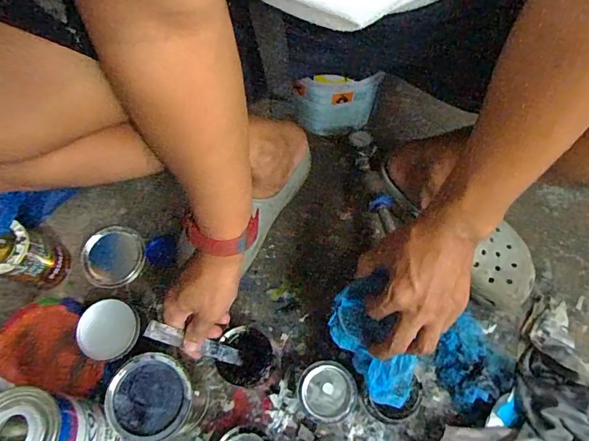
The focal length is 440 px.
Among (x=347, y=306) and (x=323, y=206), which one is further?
(x=323, y=206)

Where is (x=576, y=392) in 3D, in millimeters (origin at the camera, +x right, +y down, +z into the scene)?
(355, 216, 549)

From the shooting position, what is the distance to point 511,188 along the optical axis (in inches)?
14.61

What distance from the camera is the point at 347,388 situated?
0.54m

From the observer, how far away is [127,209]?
69.0cm

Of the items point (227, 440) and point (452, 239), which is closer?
point (452, 239)

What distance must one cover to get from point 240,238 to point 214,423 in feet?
0.98

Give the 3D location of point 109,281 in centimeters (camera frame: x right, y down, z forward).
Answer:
(-27.9, 9.1, 65.8)

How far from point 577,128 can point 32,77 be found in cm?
40.1

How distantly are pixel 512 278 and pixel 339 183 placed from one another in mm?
288

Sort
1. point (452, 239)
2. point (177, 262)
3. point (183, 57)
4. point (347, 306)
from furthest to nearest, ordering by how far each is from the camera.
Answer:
point (177, 262) → point (347, 306) → point (452, 239) → point (183, 57)

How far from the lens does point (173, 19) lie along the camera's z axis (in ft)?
0.92

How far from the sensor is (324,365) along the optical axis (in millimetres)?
548

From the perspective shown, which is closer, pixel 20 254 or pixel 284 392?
pixel 20 254

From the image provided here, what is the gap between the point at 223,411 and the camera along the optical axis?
23.51 inches

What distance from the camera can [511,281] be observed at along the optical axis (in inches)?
23.84

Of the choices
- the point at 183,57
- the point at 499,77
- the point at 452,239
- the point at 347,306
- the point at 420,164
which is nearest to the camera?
the point at 183,57

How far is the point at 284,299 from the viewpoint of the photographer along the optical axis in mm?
655

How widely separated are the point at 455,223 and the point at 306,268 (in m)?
0.30

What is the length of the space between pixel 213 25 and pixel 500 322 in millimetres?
573

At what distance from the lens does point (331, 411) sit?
1.758 feet

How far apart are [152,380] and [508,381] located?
45.4 centimetres

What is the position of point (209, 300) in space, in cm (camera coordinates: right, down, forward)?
(-9.1, 8.6, 46.6)
